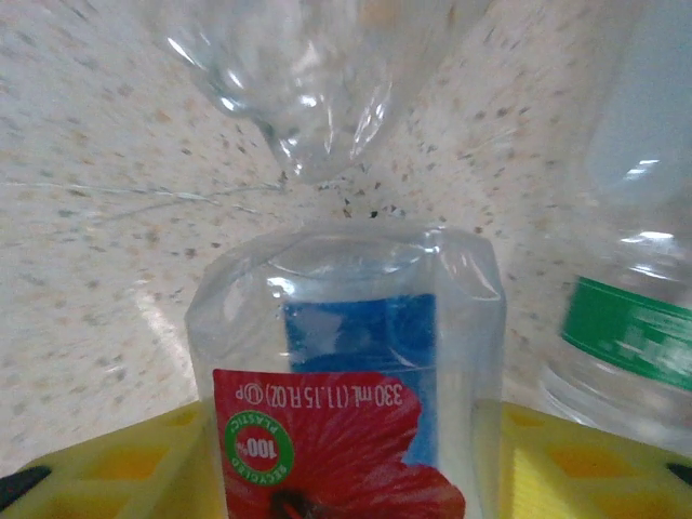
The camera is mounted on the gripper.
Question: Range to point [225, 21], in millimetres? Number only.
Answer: 133

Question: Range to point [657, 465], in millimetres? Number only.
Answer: 62

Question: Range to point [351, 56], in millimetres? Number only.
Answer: 134

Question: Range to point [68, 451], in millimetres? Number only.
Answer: 68

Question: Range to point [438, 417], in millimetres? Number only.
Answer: 67

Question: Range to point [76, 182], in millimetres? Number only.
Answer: 141

